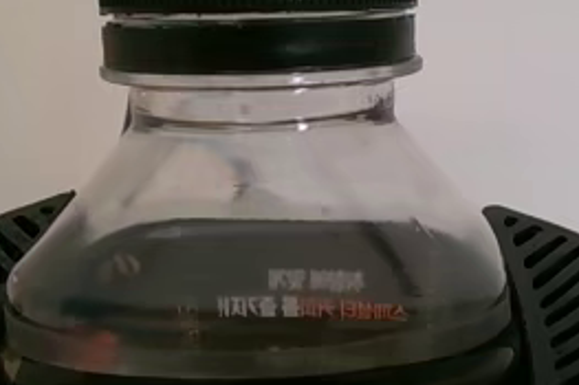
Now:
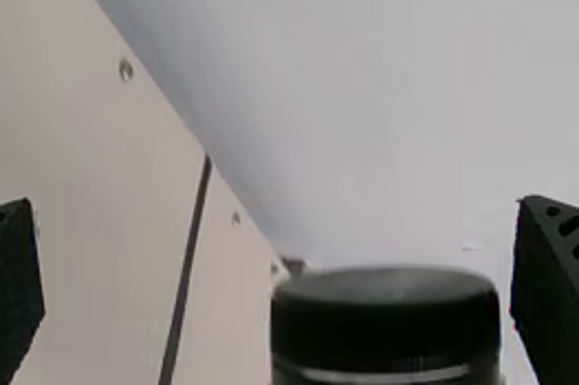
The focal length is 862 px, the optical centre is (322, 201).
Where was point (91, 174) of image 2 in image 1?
[21, 23]
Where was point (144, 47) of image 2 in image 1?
out of view
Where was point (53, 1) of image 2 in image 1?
out of view
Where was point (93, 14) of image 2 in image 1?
out of view
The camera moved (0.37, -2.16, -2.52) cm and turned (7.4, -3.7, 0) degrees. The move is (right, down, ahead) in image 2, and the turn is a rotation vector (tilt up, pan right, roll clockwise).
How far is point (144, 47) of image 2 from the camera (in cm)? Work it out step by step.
In image 1: out of view, so can't triangulate
Depth by eye ≈ 65.0 cm
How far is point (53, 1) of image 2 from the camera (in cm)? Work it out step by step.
In image 1: out of view, so can't triangulate
Depth by eye ≈ 51.4 cm
